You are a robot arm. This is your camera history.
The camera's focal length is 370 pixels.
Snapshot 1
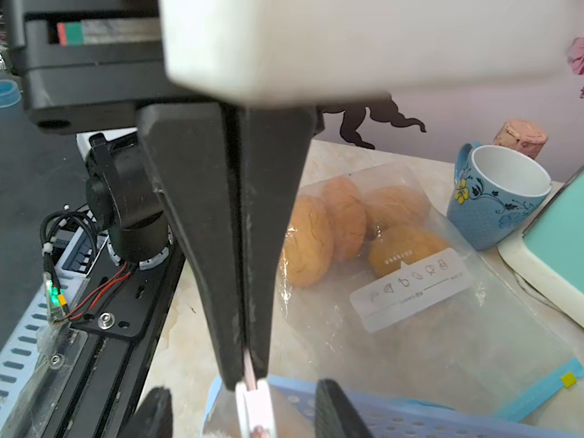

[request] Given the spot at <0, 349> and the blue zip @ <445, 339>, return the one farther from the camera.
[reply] the blue zip @ <445, 339>
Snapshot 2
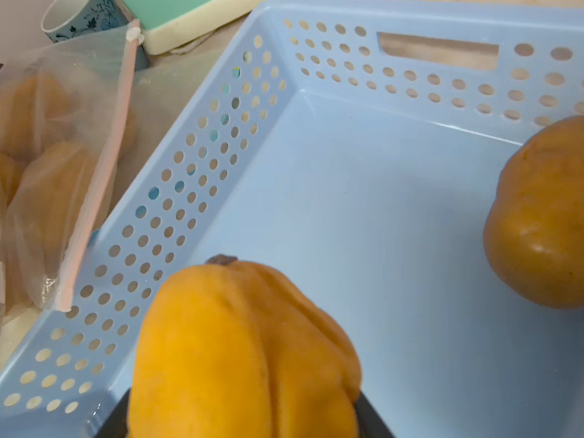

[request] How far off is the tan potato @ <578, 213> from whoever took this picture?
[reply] 175 mm
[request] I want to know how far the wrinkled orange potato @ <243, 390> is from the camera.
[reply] 69 mm
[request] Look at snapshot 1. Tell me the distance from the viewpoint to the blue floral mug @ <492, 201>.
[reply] 430 mm
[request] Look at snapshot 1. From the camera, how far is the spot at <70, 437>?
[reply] 292 mm
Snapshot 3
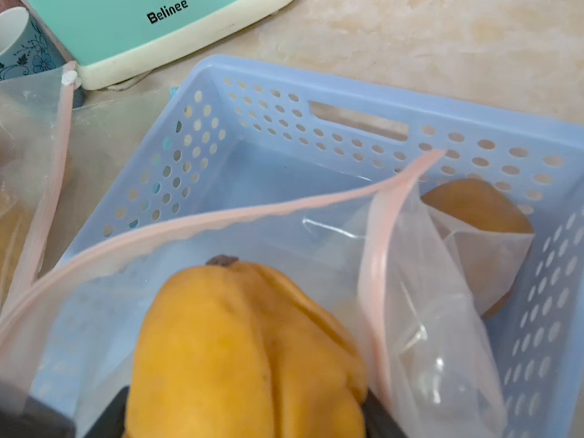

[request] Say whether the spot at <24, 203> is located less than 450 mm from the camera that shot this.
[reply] yes
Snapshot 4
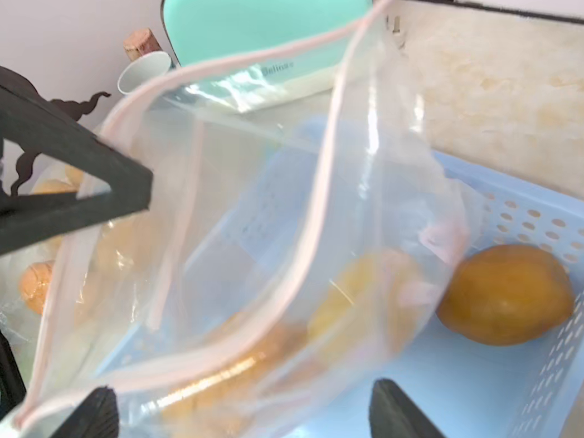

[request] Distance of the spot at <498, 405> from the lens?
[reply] 298 mm
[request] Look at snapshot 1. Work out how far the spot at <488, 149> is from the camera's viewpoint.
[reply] 467 mm
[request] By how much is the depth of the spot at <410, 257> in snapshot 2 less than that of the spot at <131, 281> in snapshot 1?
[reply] 137 mm
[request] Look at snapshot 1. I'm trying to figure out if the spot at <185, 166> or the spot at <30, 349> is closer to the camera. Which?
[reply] the spot at <185, 166>
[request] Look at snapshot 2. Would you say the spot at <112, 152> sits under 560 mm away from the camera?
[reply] yes
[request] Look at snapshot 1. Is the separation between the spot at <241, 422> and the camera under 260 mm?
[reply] yes
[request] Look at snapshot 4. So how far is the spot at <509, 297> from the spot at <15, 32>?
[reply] 668 mm
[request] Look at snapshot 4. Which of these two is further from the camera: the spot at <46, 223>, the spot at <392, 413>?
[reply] the spot at <46, 223>
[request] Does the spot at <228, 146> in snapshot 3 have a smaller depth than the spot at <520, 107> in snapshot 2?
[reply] no
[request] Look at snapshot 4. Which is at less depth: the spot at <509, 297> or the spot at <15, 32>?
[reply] the spot at <509, 297>
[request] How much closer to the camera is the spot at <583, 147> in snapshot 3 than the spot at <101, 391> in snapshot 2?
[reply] 81 mm
